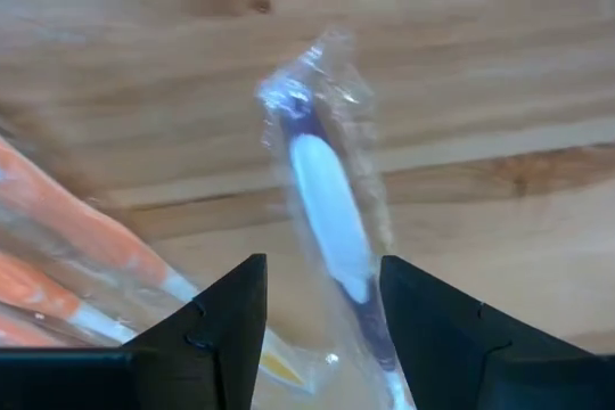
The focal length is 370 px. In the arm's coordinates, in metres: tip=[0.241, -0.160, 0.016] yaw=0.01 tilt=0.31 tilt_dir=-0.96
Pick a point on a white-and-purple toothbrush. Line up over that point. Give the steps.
White-and-purple toothbrush: pixel (330, 216)
Going straight down, the gripper lands at: (314, 251)
Gap right in the image ≈ 0.004 m
Gap up in the image ≈ 0.013 m
Image right, in the arm's axes = (cos(yaw), sin(yaw)) = (cos(0.01), sin(0.01)) = (1.000, 0.010)
Image up, in the arm's axes = (-sin(yaw), cos(yaw)) = (-0.010, 1.000)
Move = gap right × image right + gap up × image up = 0.004 × (1.000, 0.010) + 0.013 × (-0.010, 1.000) = (0.004, 0.013) m
Goal = tip + move = (0.241, -0.160) + (0.004, 0.013) = (0.245, -0.147) m
Distance to move = √(0.004² + 0.013²) = 0.014 m
Lined up before moving (within 0.02 m)? 0.014 < 0.02, so yes
